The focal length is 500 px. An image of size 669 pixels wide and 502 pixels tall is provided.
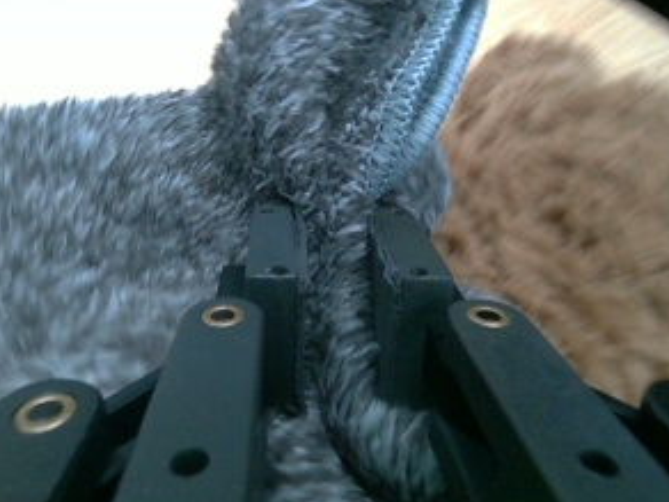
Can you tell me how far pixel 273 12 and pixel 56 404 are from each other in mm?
100

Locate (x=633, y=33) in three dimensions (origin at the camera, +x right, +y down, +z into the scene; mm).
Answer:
(208, -152, 362)

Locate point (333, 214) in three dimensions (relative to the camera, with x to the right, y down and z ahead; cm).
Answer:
(0.0, -0.8, 10.6)

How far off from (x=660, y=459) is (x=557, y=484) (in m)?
0.02

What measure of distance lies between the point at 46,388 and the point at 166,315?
64 millimetres

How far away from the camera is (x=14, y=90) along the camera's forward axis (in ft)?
0.85

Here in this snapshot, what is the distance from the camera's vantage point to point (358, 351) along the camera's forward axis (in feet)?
0.32

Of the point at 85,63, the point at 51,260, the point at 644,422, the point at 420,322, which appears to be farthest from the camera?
the point at 85,63

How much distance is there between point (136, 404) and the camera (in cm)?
7.1

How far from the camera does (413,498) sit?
8.3 cm

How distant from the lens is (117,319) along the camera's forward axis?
0.13 meters

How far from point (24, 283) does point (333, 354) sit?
94mm

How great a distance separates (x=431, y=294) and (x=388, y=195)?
3.7 centimetres

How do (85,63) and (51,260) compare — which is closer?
(51,260)

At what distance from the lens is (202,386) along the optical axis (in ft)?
0.20

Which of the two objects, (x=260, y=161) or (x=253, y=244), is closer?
(x=253, y=244)

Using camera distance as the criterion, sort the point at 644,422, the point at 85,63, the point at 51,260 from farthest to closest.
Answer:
1. the point at 85,63
2. the point at 51,260
3. the point at 644,422

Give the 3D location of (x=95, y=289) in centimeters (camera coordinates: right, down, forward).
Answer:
(-6.7, 1.1, 13.4)

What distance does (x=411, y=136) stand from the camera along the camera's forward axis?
0.361ft

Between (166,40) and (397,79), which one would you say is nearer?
(397,79)

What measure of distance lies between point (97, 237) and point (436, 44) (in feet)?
0.35

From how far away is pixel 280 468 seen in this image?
0.09 meters

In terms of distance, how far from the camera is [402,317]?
0.278 feet
